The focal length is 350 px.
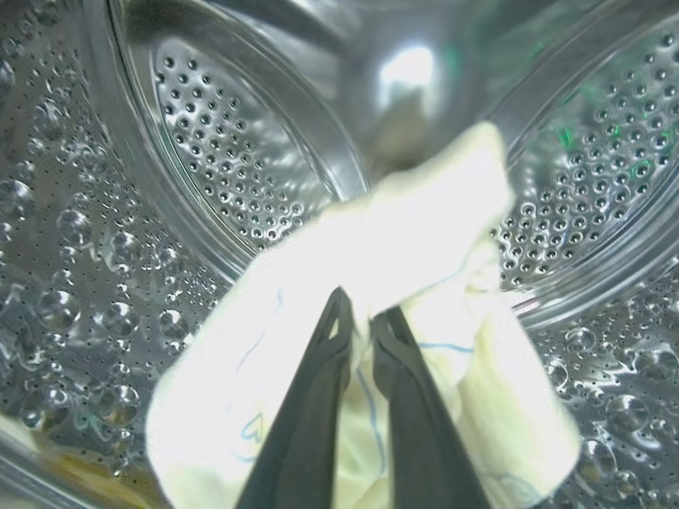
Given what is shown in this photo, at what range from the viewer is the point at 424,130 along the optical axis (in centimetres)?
27.8

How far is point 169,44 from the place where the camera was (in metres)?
0.26

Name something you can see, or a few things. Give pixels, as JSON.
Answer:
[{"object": "cream-yellow garment", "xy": [405, 226]}]

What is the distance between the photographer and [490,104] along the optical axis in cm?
26.7

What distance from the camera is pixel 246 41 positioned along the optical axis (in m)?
0.26
